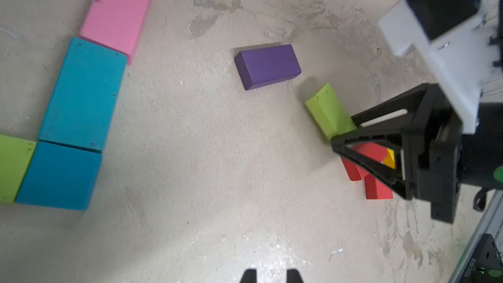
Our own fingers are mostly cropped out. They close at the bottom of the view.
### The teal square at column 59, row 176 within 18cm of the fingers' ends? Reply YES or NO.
YES.

